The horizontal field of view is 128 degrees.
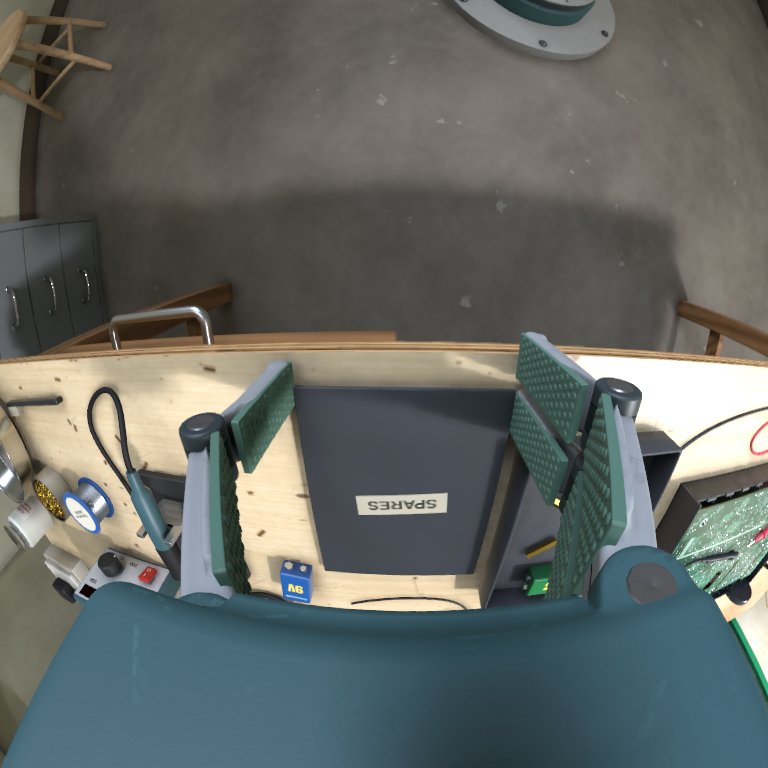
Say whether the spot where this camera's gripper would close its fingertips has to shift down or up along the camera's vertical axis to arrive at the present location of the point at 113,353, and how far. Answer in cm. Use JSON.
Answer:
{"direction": "up", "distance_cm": 2.8}

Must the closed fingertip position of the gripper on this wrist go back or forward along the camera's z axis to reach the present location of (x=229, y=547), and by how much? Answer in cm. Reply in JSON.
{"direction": "back", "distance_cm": 9.9}

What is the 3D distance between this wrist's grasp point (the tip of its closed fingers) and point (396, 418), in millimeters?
22

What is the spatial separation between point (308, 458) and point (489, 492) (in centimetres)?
11.9

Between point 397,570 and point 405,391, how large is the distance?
161 mm

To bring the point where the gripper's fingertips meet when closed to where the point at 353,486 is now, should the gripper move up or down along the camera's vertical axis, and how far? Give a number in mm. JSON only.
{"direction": "down", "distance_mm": 61}

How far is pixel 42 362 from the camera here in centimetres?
20.2

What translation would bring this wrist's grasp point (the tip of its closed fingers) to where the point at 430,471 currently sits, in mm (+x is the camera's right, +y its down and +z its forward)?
(18, 49, 31)

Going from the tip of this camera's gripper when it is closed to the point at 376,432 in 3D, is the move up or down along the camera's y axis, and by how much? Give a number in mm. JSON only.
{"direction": "down", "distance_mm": 23}

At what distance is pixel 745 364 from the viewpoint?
0.172 metres

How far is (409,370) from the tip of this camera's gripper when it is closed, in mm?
19

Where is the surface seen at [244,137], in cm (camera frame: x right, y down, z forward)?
(-39.4, -69.6, 74.2)

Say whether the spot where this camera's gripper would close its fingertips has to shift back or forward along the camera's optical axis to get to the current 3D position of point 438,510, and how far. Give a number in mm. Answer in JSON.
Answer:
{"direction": "forward", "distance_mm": 44}

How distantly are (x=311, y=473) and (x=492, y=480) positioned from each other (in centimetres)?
11.6

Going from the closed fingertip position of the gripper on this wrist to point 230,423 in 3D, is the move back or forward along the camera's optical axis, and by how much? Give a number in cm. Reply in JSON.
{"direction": "back", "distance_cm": 4.1}

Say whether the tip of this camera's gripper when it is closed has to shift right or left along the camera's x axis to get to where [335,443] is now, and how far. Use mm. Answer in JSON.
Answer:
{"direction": "left", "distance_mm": 40}

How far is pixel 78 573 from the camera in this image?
0.322m

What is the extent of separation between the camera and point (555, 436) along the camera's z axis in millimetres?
140

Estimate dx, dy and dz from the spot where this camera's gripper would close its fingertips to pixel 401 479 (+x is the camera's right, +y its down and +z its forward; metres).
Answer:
(0.000, 0.055, 0.035)

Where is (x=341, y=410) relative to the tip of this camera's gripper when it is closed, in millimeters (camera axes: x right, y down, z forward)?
(-35, 10, 17)
